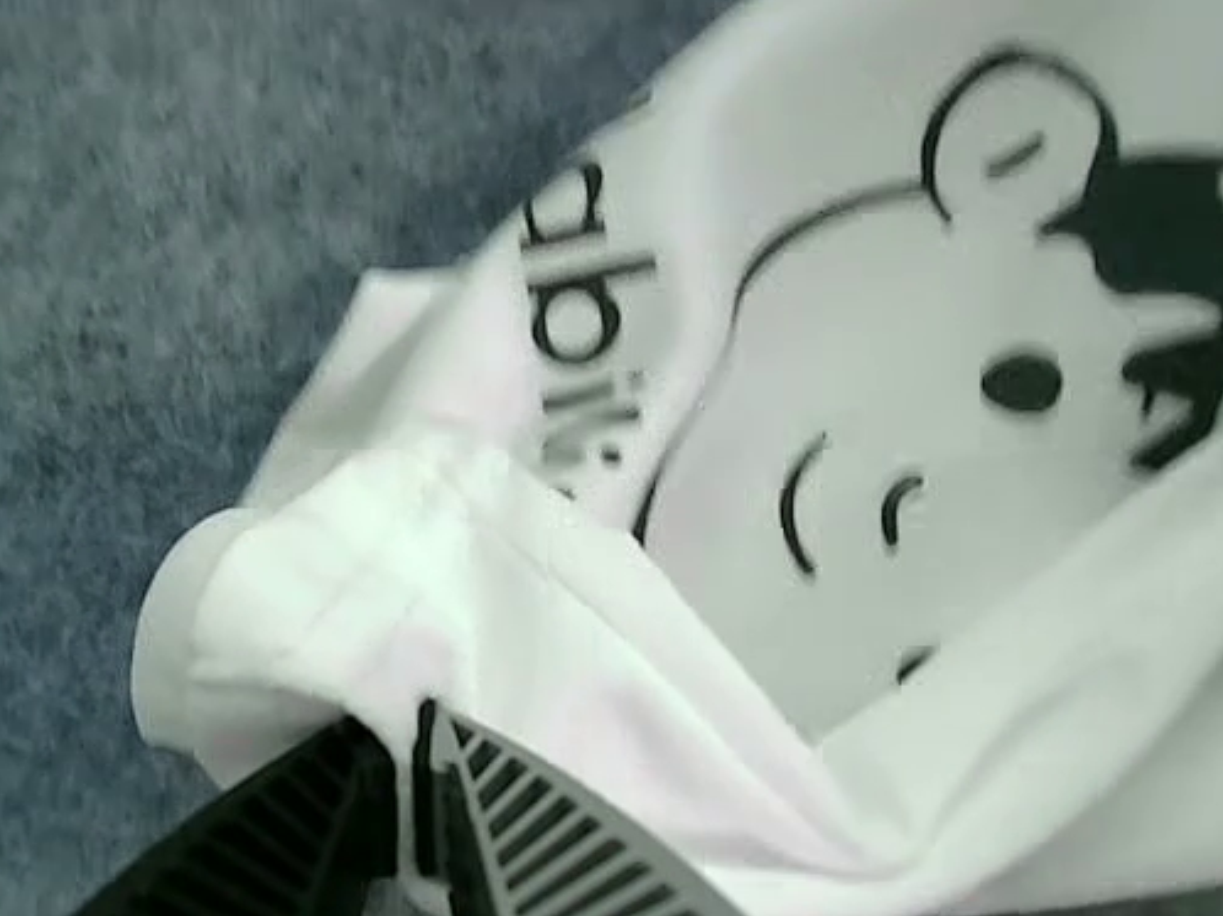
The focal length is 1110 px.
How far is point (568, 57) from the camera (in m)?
0.184
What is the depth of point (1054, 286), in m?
0.171
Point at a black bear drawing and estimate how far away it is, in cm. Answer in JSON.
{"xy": [1022, 384], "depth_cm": 17.1}
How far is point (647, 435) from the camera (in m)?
0.171
